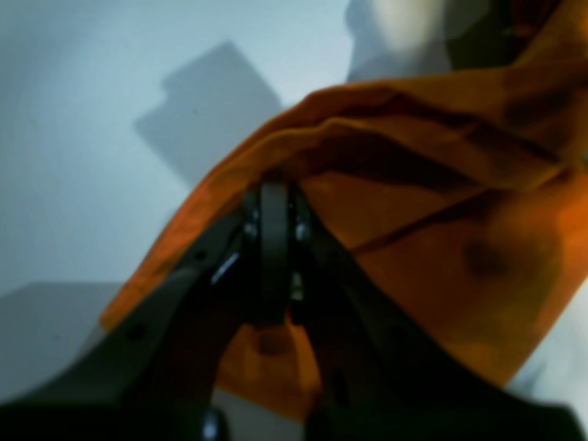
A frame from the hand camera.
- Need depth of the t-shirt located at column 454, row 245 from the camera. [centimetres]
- 12.8 cm
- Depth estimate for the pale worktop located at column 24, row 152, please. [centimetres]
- 10.0 cm
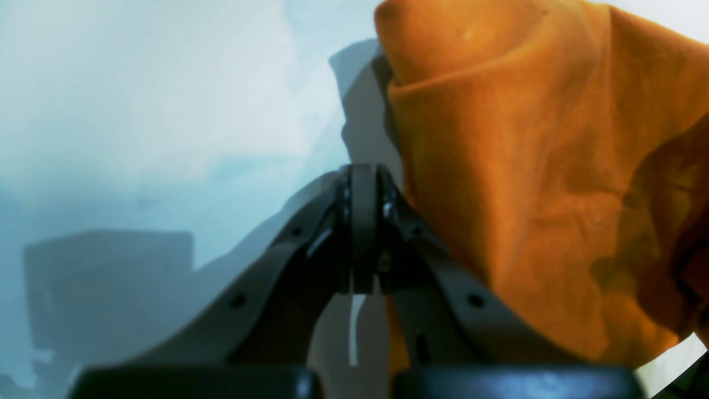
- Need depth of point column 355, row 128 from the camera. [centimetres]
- 12.2 cm
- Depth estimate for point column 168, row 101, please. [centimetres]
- 10.0 cm
